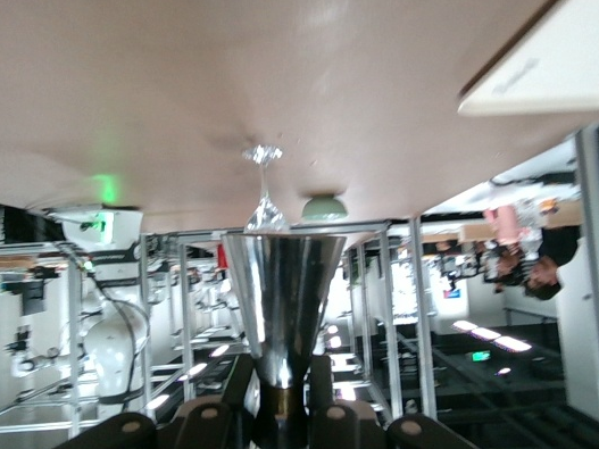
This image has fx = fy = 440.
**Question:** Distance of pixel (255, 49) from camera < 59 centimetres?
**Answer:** yep

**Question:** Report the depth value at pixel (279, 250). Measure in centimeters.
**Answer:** 12.9 centimetres

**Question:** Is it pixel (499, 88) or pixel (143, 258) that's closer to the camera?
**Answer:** pixel (499, 88)

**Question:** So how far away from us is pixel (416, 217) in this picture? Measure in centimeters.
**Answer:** 190.0 centimetres

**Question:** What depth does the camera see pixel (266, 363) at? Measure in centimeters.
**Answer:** 13.9 centimetres

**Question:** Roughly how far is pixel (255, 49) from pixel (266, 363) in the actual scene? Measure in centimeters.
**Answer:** 31.6 centimetres

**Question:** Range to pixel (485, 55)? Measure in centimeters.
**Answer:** 41.8 centimetres

